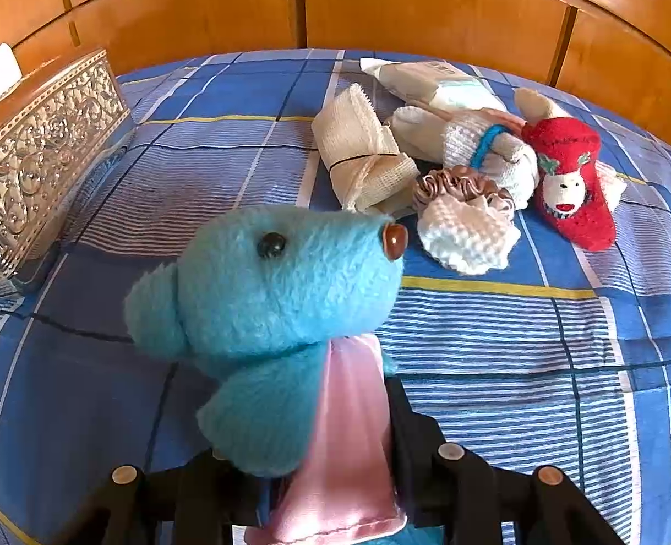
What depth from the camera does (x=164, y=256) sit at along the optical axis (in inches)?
6.45

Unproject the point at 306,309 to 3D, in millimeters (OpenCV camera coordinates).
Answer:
(-7, 9, 81)

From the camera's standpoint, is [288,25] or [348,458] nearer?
[348,458]

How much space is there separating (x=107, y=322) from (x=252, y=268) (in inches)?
4.32

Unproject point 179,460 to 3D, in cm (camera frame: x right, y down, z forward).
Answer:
(-5.8, 6.8, 10.2)

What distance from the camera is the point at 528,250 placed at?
172 mm

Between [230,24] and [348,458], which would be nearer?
[348,458]

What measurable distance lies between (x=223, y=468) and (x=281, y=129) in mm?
236

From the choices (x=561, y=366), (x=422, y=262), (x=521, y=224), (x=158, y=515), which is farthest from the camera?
(x=521, y=224)

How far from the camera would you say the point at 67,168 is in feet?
0.515

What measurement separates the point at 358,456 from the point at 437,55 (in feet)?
1.661

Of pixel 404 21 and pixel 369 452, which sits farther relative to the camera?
pixel 404 21

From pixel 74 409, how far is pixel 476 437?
0.560ft

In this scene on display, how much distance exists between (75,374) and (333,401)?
0.126 m

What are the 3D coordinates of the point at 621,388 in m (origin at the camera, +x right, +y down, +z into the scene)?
(0.142, 0.054, 0.116)

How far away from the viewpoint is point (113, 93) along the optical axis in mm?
190

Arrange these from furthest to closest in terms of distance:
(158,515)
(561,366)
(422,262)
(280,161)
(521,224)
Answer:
(280,161) → (521,224) → (422,262) → (561,366) → (158,515)

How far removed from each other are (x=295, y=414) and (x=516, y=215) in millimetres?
185

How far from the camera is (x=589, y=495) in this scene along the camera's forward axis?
0.088 meters

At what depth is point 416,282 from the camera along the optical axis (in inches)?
6.16

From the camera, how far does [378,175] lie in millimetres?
160

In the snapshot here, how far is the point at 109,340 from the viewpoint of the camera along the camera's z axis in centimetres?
13.0

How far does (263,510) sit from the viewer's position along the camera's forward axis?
62 mm
